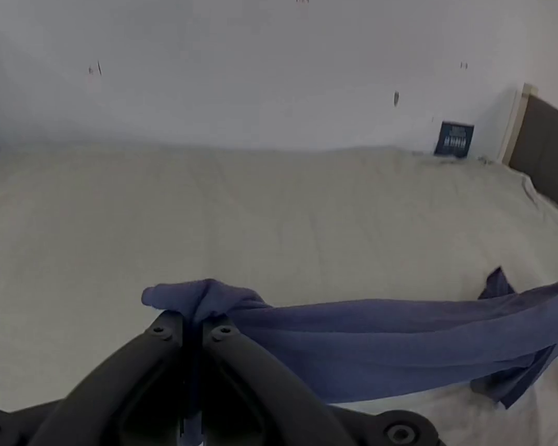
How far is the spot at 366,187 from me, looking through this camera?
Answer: 76.6 cm
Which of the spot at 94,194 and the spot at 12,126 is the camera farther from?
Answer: the spot at 12,126
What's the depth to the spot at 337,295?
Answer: 48.8 cm
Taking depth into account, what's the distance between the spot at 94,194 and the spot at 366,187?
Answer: 69.0 cm
